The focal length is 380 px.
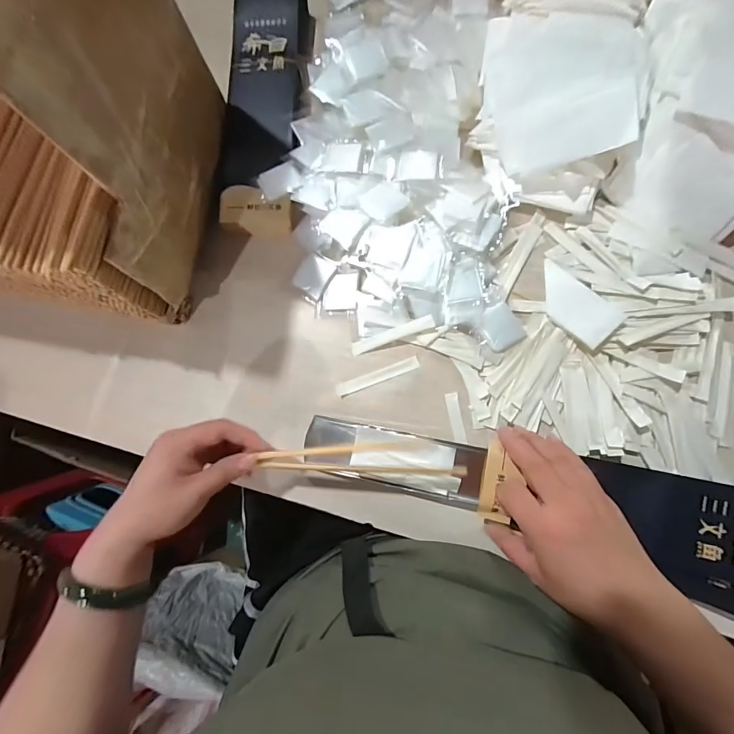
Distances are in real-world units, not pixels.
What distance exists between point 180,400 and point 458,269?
0.332 m

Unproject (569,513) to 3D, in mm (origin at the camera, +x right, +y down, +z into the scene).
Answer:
(153, 110, 275)

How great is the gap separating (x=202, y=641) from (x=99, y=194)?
2.279 ft

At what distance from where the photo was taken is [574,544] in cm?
26.6

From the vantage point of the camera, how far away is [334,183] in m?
0.389

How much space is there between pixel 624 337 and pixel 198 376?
43.7cm

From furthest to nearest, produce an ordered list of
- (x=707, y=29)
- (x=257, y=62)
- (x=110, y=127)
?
(x=257, y=62) → (x=707, y=29) → (x=110, y=127)

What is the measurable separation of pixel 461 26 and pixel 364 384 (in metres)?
0.404

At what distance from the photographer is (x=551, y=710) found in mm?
199

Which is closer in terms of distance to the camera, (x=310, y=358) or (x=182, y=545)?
(x=310, y=358)

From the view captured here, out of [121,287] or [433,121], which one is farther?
[433,121]

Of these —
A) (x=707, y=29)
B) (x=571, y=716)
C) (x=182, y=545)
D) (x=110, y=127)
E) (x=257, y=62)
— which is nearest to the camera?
(x=571, y=716)

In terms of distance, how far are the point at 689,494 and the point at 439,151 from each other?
1.263ft

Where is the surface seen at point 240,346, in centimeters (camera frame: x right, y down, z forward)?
(-14.1, -2.3, 42.7)

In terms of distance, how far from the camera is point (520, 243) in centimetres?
39.3

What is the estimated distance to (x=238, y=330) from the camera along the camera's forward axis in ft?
1.415

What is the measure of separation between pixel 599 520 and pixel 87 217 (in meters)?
0.449

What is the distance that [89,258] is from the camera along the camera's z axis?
30.2 cm

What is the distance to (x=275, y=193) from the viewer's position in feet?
1.309

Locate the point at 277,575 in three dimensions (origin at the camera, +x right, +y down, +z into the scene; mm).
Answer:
(-105, 246, 439)

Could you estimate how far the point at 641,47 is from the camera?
1.065 ft

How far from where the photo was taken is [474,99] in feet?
1.315

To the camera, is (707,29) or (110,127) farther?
(707,29)
